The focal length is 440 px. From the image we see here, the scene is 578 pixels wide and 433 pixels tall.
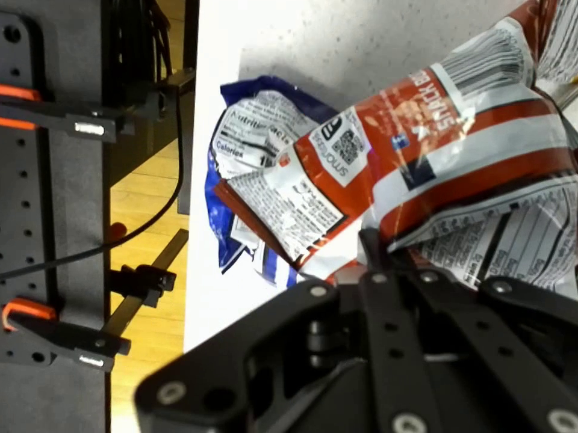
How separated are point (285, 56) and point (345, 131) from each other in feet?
0.43

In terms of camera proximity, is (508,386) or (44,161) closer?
(508,386)

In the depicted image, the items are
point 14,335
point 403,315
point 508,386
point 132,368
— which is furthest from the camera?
point 132,368

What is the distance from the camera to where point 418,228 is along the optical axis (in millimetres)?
151

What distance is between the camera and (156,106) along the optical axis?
37.1 cm

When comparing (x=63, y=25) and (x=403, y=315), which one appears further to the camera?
(x=63, y=25)

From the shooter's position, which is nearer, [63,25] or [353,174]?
[353,174]

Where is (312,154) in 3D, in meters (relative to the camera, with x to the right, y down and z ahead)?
(0.009, -0.024, 0.170)

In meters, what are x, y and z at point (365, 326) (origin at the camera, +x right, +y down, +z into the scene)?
(0.017, 0.025, 0.098)

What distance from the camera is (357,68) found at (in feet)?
0.91

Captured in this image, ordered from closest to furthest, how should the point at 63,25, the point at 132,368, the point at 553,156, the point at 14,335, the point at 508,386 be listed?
the point at 508,386 → the point at 553,156 → the point at 63,25 → the point at 14,335 → the point at 132,368

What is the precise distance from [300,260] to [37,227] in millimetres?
282

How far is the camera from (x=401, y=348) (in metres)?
0.09

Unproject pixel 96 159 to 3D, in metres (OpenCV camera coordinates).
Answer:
(-0.153, -0.045, 0.354)

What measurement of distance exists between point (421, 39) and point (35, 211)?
1.045 feet

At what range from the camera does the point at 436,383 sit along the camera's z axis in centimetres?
8.9

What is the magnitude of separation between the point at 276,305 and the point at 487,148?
0.09 meters

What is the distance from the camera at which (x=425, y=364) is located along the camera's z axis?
0.283 ft

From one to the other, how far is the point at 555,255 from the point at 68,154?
1.118ft

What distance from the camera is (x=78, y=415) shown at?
44.5 cm

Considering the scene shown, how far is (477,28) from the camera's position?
0.26 metres

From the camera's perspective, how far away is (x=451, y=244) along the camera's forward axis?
0.15 meters
